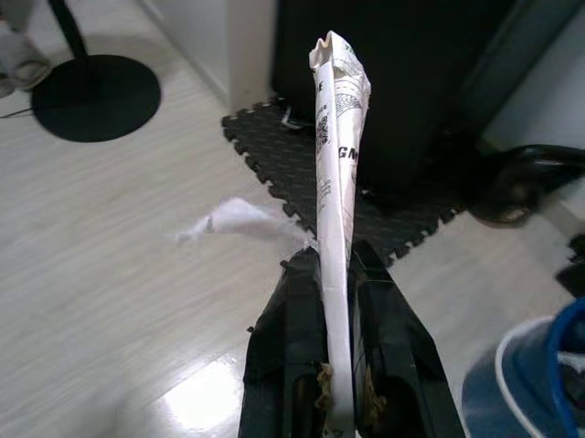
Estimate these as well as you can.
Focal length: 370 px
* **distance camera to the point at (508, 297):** 33 in.
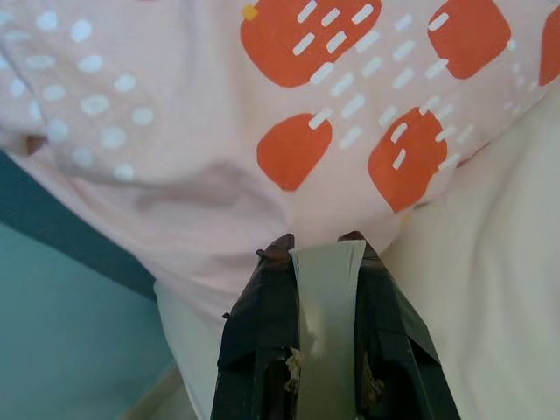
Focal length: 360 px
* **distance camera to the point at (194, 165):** 7 in.
